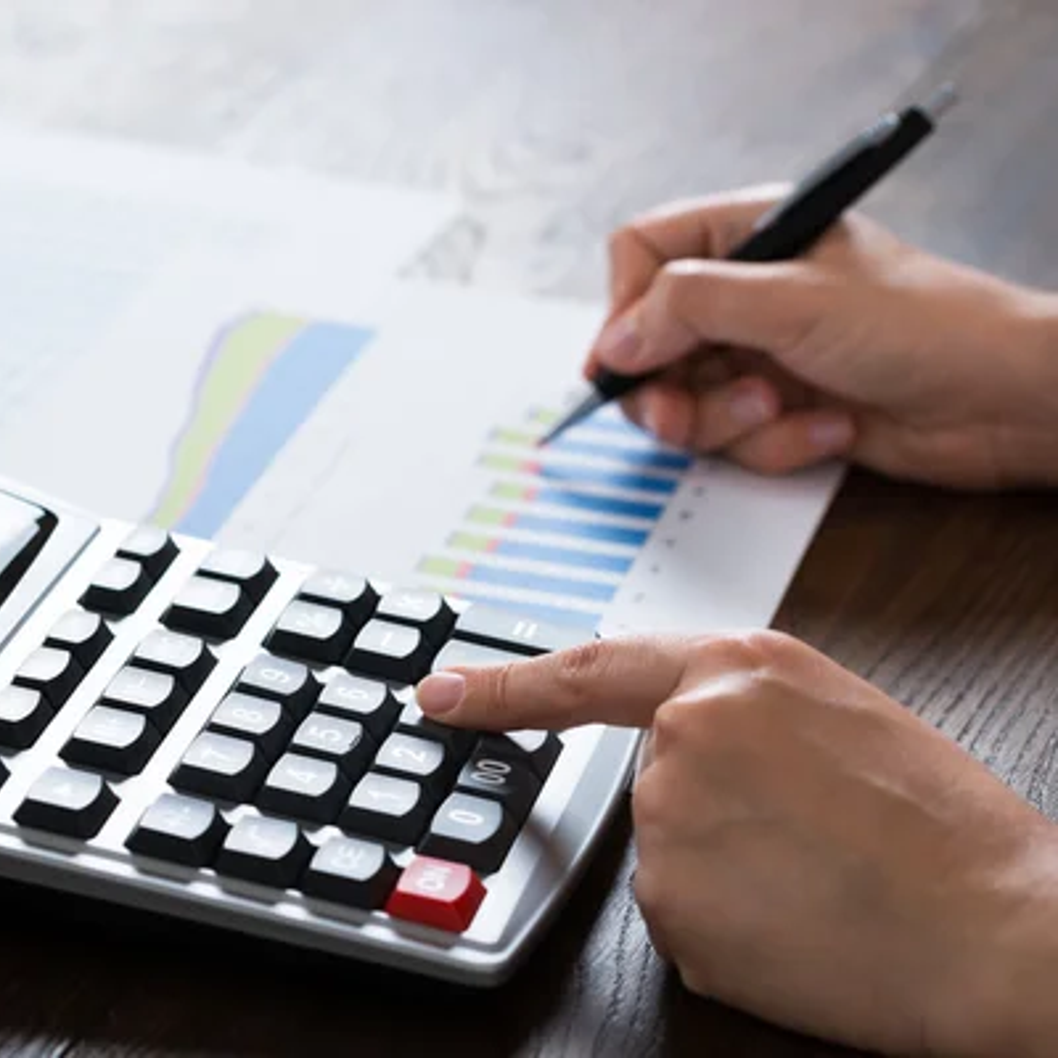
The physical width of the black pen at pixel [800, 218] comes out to 1 centimetre.
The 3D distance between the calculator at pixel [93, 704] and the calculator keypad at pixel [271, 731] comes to 3 centimetres.
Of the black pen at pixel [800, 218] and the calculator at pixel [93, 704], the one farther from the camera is the black pen.
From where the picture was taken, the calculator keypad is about 59 centimetres away.
